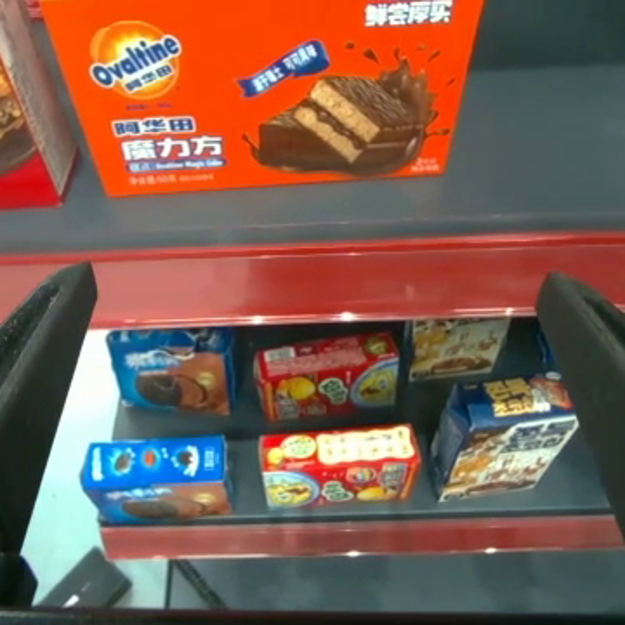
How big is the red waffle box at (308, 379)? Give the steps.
Actual size ≈ 13.9 cm
Endpoints: (258, 385), (395, 369)
Size in pixels = √((395 − 258)² + (385 − 369)²) = 138 px
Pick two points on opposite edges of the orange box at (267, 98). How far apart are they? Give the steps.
Actual size ≈ 16.2 cm
Endpoints: (73, 98), (459, 98)
Size in pixels = 459 − 73 = 386 px
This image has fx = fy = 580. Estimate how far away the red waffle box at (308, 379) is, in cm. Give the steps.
Distance from the camera = focal length × actual size / size in pixels = 580 × 13.9 / 138 = 58.4 cm
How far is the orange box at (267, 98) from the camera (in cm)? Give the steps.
Distance from the camera = focal length × actual size / size in pixels = 580 × 16.2 / 386 = 24.3 cm
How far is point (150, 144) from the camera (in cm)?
25.5
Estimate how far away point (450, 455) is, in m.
0.530
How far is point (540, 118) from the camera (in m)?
0.311
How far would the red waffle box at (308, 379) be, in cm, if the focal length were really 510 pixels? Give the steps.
Distance from the camera = focal length × actual size / size in pixels = 510 × 13.9 / 138 = 51.4 cm
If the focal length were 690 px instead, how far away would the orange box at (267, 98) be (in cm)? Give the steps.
Distance from the camera = focal length × actual size / size in pixels = 690 × 16.2 / 386 = 29.0 cm
